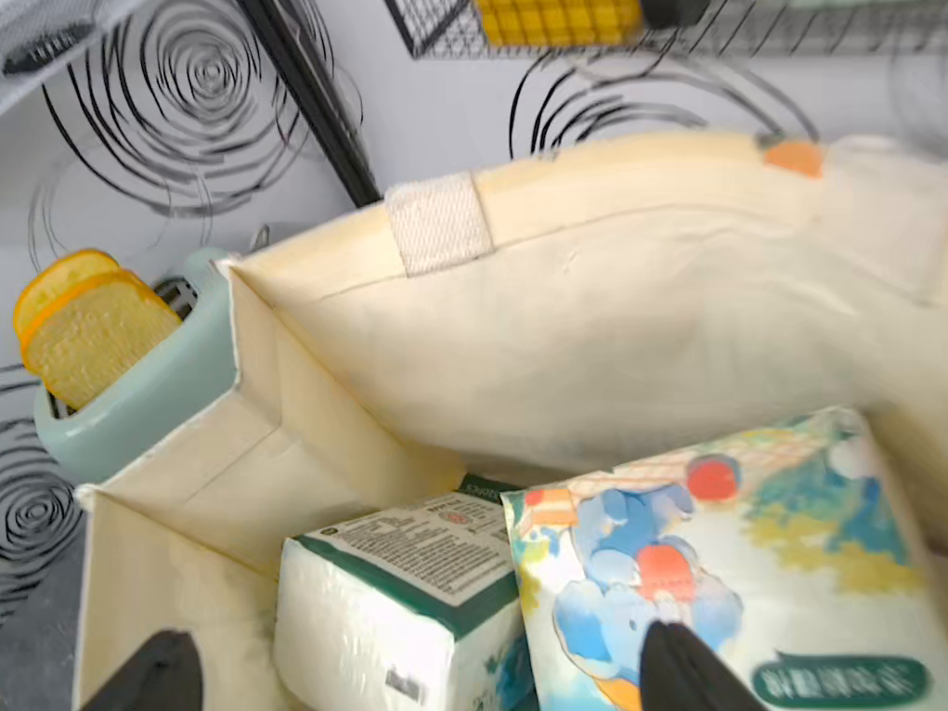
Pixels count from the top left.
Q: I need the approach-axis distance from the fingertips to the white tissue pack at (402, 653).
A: approximately 0.083 m
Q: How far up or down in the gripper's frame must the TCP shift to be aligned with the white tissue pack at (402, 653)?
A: down: 0.115 m
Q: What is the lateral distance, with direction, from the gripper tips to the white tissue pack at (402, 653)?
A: left: 0.007 m
